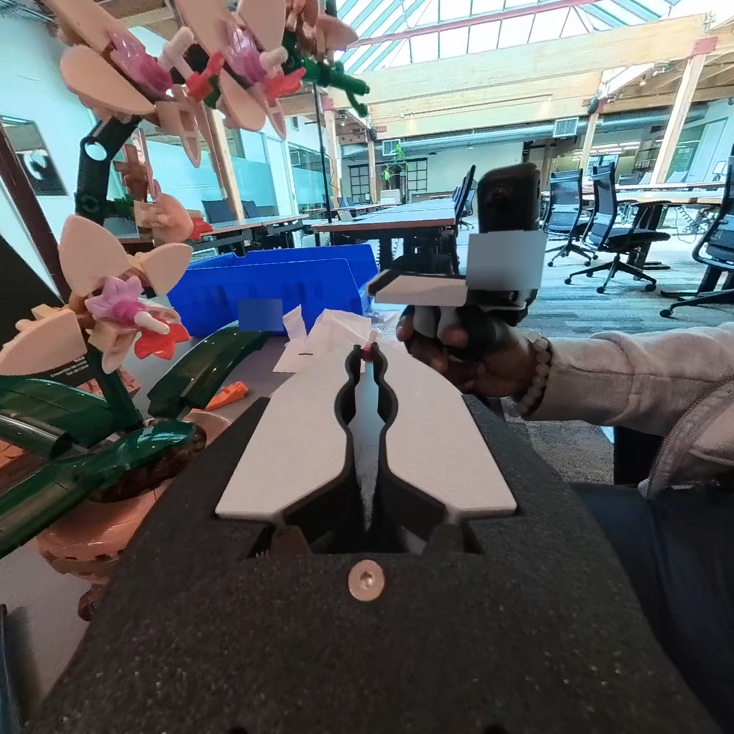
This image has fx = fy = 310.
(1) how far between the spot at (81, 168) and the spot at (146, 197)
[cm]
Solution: I get 1.8 centimetres.
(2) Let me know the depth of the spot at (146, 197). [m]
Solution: It's 0.112 metres away.
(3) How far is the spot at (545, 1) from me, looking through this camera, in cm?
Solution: Close to 437.1 centimetres.
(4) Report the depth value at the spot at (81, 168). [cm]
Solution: 9.6 centimetres.
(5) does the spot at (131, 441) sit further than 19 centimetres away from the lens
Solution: Nope
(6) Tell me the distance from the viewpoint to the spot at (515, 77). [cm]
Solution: Estimated at 494.1 centimetres.
